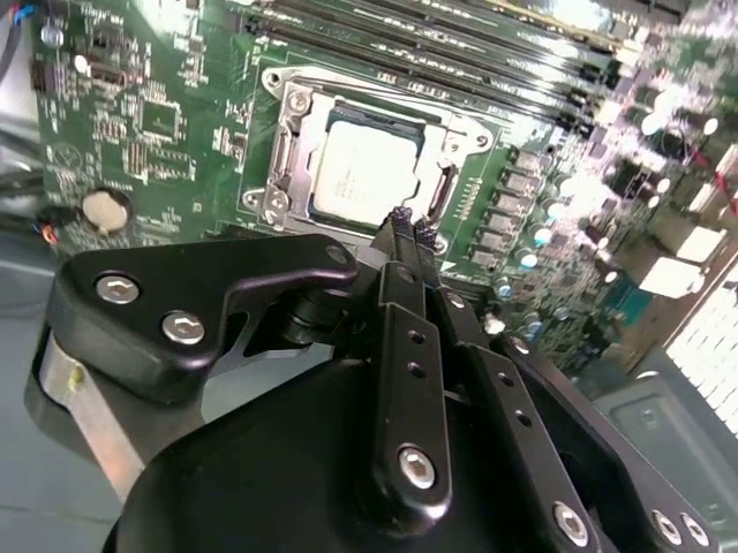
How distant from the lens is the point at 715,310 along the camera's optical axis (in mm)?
201

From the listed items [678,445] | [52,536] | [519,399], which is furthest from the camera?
[678,445]

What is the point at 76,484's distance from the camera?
0.498ft

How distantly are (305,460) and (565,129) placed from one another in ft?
0.598

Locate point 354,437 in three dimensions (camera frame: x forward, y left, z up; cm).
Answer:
(7.2, 0.2, -2.6)

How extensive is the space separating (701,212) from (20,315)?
313 mm

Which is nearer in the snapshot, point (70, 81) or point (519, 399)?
point (519, 399)

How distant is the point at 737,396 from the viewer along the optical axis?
18.4cm

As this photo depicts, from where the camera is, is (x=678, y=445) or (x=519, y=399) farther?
(x=678, y=445)

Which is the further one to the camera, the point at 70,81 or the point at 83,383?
the point at 70,81

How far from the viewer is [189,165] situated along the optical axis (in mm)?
209

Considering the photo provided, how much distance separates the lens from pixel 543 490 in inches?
2.66

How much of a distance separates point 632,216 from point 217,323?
0.718ft

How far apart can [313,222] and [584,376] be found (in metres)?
0.186

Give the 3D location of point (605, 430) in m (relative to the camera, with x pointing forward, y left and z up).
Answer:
(0.097, -0.051, -0.034)

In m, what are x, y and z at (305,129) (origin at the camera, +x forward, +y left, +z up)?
(0.194, 0.026, 0.062)

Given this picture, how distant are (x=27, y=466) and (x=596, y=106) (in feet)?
0.814

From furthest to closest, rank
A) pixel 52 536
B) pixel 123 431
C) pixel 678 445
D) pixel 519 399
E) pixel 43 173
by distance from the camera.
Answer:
pixel 43 173 > pixel 678 445 > pixel 52 536 > pixel 519 399 > pixel 123 431

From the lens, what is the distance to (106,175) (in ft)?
0.693

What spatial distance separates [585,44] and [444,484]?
187 mm

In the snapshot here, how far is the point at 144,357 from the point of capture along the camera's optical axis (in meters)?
0.066

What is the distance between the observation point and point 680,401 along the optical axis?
8.08 inches

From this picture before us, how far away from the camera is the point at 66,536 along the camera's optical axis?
13.8cm
